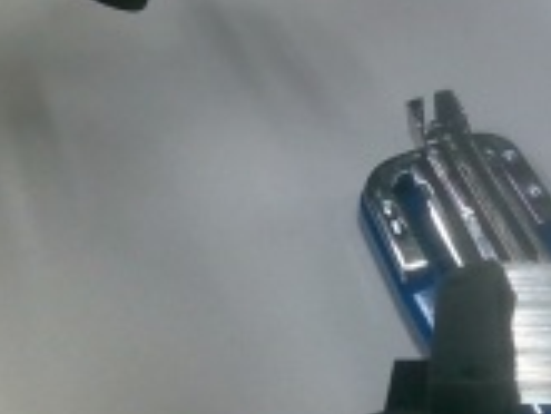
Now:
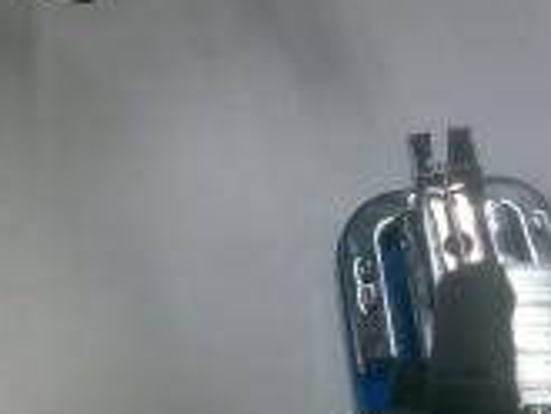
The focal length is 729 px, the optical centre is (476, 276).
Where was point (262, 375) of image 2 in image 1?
[318, 313]
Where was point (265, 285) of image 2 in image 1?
[302, 250]
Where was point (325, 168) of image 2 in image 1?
[327, 160]
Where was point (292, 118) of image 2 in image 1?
[289, 129]
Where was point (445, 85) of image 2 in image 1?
[408, 85]
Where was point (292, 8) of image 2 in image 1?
[266, 49]
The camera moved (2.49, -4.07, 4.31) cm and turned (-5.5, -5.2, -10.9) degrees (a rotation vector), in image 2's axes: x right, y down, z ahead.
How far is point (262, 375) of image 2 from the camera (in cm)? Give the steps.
Match in image 1: (318, 313)
Lens distortion: small
With the camera's turn undone = (318, 313) rotated by (5.5, 5.2, 10.9) degrees = (388, 219)
Parallax in y = 219 - 375 = -156 px
Pixels from centre = 219 - 276 = -57 px
Depth = (focal length * move down - pixels from centre * move ahead) / parallax = (729 * (-4.07) - (-57) * 4.31) / (-156) = (-2967.03 - (-245.67)) / (-156) = -2721.36 / (-156) = 17.4 cm
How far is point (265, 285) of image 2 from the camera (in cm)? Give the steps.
Match in image 1: (302, 250)
Lens distortion: small
With the camera's turn undone = (302, 250) rotated by (5.5, 5.2, 10.9) degrees = (383, 155)
Parallax in y = 155 - 285 = -130 px
Pixels from centre = 155 - 276 = -121 px
Depth = (focal length * move down - pixels from centre * move ahead) / parallax = (729 * (-4.07) - (-121) * 4.31) / (-130) = (-2967.03 - (-521.51)) / (-130) = -2445.52 / (-130) = 18.8 cm
